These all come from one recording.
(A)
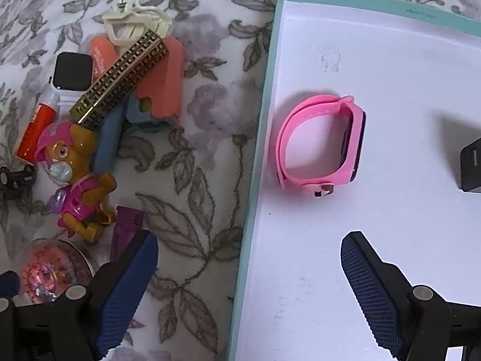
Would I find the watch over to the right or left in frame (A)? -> Right
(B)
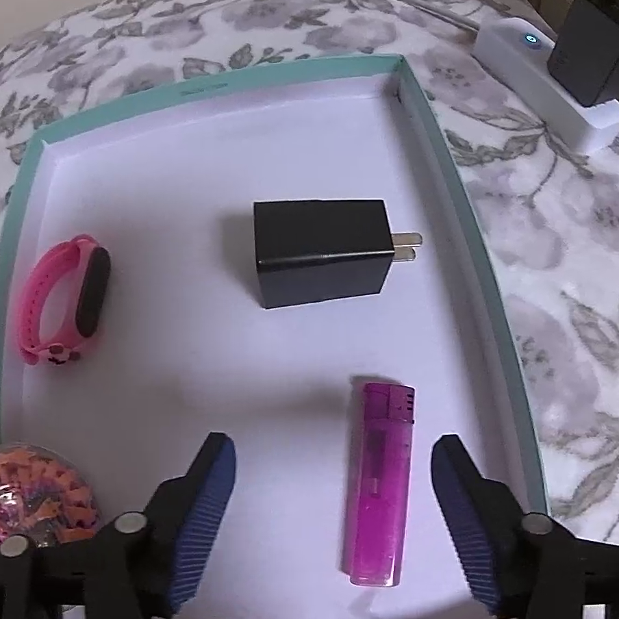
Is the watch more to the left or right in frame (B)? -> Left
